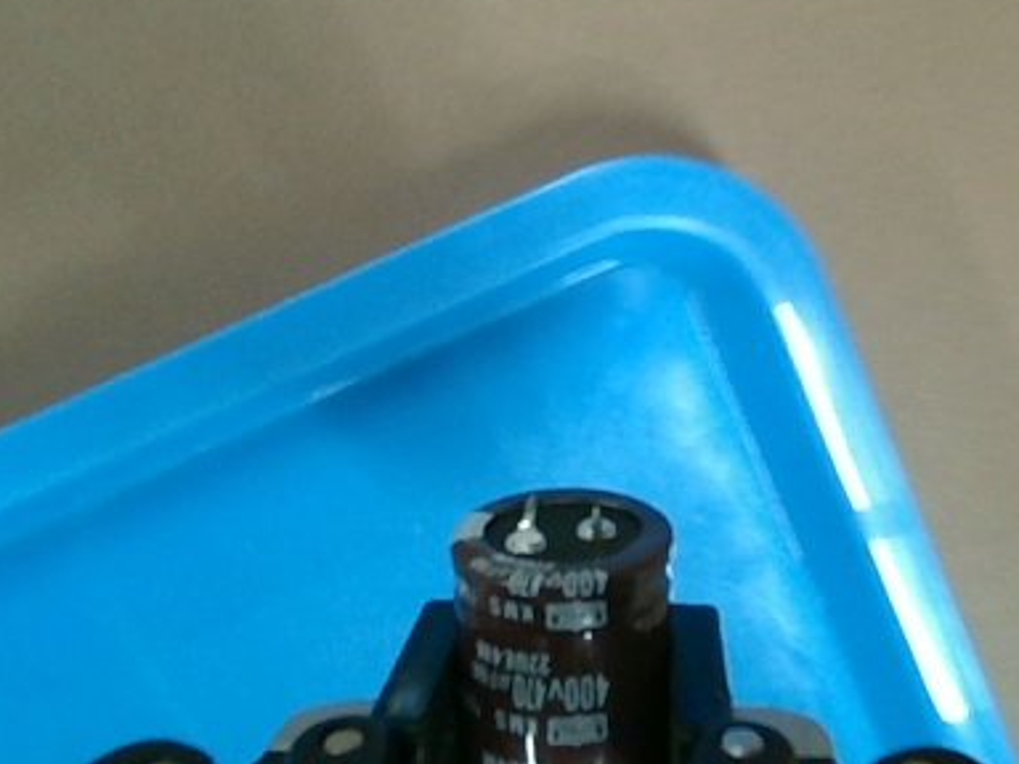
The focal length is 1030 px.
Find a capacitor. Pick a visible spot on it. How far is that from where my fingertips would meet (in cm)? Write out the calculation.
Where the fingertips would meet: pixel (567, 699), depth ≈ 16.4 cm
Capacitor: pixel (558, 651), depth ≈ 12.7 cm
Forward = object depth − fingertip depth = 12.7 − 16.4 = -3.7 cm
Right of the fingertips ≈ 0.1 cm
Down from the fingertips ≈ -2.0 cm
Straight-line distance = √(forward² + right² + down²) = √((-3.7)² + 0.1² + (-2.0)²) = 4.2 cm
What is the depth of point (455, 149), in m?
0.219
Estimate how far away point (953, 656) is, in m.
0.216
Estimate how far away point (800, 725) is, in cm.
13.1
